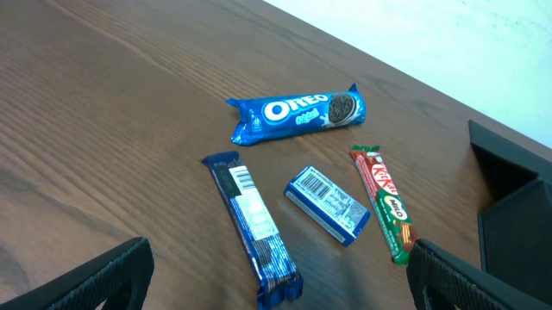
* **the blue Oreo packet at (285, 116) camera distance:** 30 cm
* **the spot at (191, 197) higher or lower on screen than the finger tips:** higher
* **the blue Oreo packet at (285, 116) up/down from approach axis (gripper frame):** down: 2 cm
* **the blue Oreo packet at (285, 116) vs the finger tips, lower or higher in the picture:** higher
